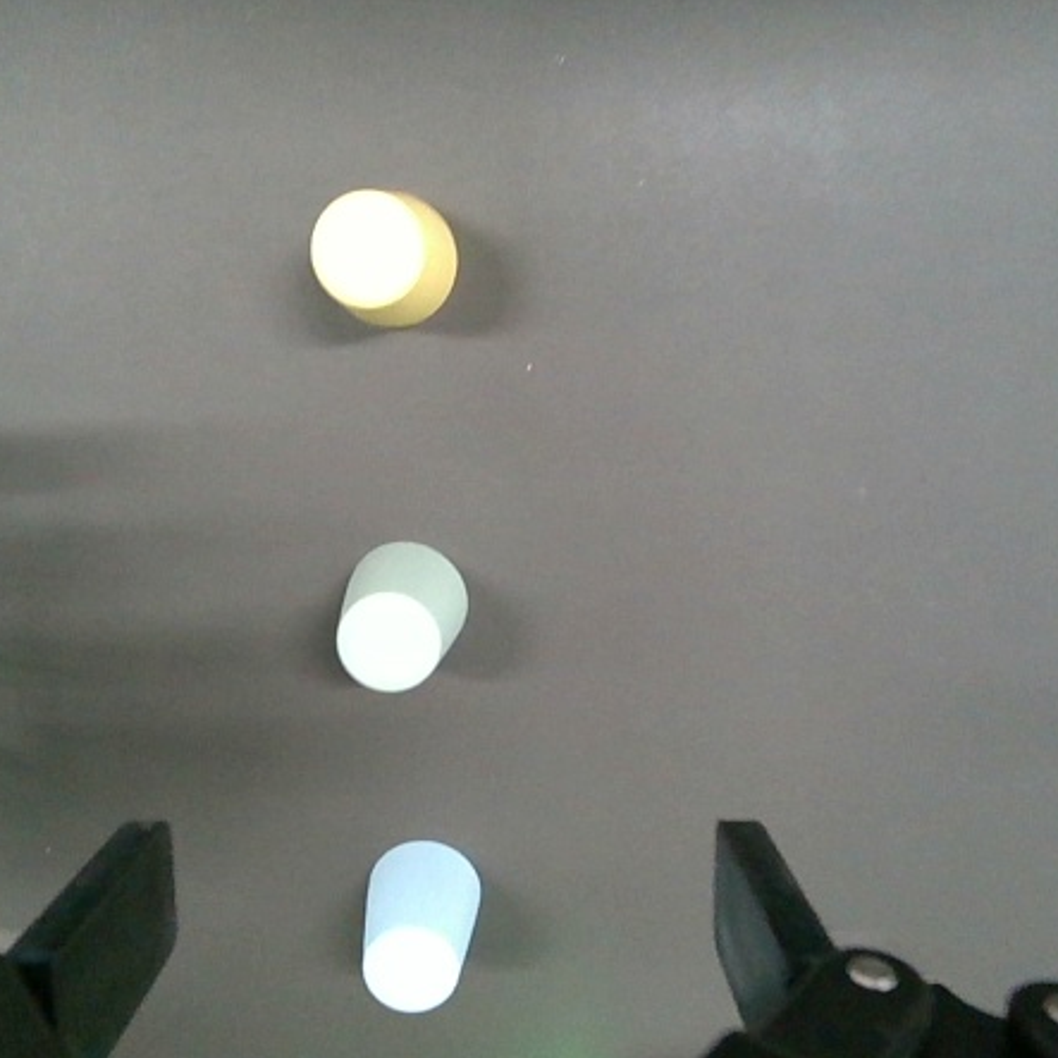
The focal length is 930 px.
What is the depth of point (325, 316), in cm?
54.7
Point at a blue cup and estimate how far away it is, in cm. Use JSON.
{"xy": [421, 925], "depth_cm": 53.8}
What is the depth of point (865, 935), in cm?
62.6
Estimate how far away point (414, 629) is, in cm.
49.7
